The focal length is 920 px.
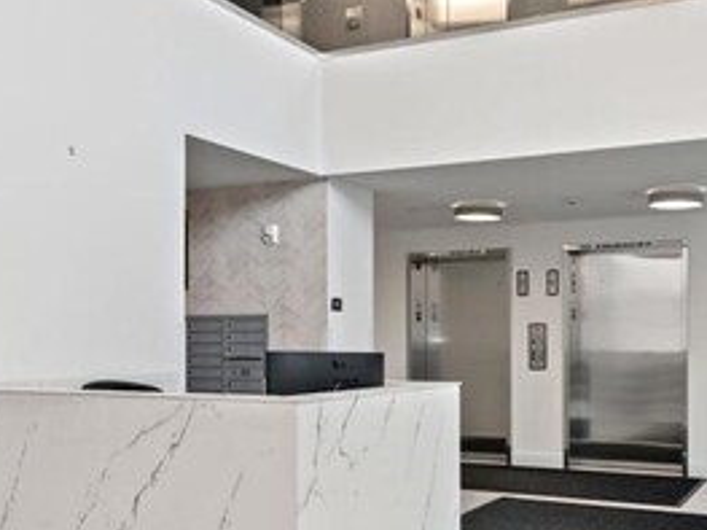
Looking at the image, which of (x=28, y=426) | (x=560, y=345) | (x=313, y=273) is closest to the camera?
(x=28, y=426)

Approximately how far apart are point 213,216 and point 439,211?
232cm

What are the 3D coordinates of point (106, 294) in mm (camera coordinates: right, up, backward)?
(-1243, -163, -4709)

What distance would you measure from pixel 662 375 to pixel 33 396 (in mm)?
6410

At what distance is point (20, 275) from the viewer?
423cm

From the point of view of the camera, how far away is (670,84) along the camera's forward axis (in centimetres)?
553

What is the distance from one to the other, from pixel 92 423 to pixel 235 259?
3585 mm

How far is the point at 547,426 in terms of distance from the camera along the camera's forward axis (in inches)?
353

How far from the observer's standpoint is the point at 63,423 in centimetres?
359

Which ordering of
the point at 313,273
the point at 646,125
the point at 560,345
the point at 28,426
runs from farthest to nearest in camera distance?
the point at 560,345 > the point at 313,273 > the point at 646,125 > the point at 28,426

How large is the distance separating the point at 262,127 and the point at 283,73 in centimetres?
51

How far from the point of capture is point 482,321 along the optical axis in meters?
9.40

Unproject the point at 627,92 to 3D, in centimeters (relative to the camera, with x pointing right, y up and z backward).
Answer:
(166, 102, -565)

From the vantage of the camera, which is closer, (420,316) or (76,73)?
(76,73)

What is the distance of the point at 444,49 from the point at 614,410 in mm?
4201

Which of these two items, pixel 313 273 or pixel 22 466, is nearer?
pixel 22 466

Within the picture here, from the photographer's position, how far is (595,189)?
730 cm

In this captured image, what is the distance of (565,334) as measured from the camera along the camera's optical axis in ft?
29.1

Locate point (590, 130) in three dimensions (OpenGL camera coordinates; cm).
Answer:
(146, 81, -574)

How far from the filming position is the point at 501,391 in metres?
9.30

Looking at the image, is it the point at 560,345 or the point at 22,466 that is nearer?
the point at 22,466

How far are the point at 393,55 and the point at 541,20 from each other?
3.47 feet

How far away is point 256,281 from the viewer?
6.90 m
